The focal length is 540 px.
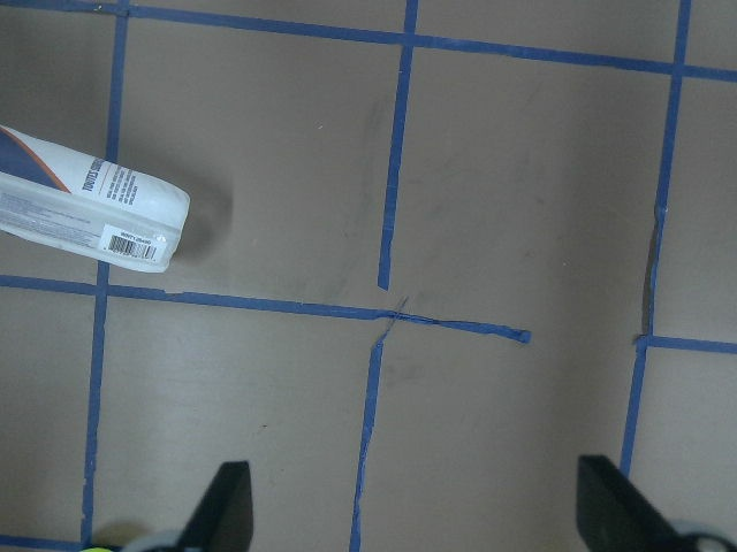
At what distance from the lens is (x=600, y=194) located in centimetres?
47.3

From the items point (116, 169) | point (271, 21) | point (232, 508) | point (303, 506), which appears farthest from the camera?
point (303, 506)

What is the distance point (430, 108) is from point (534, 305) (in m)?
0.197

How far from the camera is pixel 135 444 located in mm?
483

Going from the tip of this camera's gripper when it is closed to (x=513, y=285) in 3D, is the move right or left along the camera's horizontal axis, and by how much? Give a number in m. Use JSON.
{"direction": "right", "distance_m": 0.115}

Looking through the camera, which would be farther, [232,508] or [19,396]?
[19,396]

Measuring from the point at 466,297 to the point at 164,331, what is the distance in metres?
0.270

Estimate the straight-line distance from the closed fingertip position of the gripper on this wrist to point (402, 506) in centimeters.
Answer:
36.7

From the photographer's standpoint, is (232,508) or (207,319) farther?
(207,319)

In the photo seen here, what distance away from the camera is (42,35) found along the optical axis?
45.0 centimetres

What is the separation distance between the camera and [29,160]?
1.279ft

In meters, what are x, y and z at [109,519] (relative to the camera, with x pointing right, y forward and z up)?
(-0.239, 0.489, -0.223)

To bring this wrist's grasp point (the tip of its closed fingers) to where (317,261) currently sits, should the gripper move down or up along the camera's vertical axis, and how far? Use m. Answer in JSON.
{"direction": "up", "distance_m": 0.070}

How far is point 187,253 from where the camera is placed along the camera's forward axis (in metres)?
0.469

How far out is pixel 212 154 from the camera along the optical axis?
0.462 m

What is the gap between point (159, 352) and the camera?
1.560 ft

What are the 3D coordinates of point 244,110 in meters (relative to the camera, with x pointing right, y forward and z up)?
(-0.108, 0.460, 0.142)

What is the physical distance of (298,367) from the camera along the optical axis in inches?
18.88

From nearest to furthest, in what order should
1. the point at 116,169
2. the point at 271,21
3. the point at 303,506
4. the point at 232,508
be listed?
the point at 232,508 < the point at 116,169 < the point at 271,21 < the point at 303,506

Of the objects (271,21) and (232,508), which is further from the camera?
(271,21)

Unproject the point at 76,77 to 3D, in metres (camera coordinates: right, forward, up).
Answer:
(-0.250, 0.454, 0.169)

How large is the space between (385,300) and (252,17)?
0.878 feet

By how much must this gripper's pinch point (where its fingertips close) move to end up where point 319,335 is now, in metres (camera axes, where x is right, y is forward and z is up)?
(-0.058, 0.318, 0.005)

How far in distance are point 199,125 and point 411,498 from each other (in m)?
0.383

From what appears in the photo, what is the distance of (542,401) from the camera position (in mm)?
487

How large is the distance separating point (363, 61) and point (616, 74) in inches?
8.68

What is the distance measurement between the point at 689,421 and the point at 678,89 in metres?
0.300
